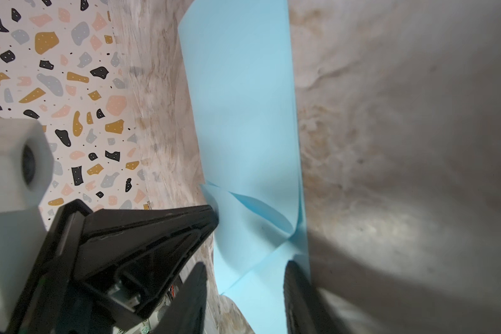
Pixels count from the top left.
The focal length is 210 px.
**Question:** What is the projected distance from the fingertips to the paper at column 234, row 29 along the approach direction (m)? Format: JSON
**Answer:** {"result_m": 0.043}

